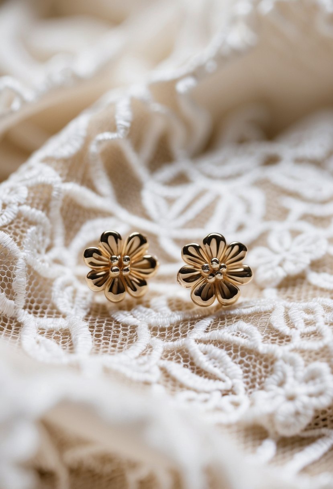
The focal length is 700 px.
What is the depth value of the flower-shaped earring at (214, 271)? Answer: 10.0 cm
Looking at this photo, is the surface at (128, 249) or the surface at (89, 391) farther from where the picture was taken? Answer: the surface at (128, 249)
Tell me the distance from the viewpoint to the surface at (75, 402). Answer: 7.6 cm
